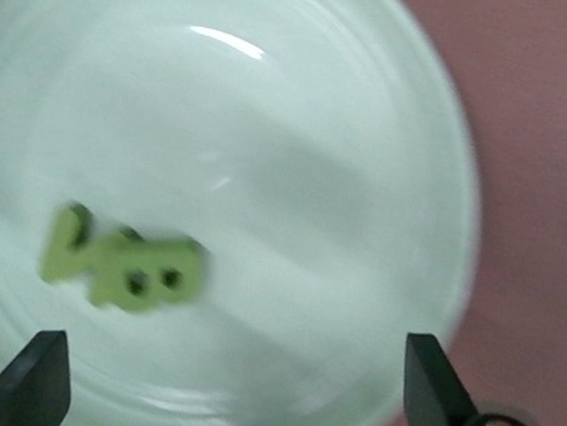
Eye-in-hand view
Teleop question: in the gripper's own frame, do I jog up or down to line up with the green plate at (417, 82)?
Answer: up
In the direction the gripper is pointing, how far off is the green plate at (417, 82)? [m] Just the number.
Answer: 0.014
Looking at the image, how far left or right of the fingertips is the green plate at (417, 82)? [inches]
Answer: 2.1 right
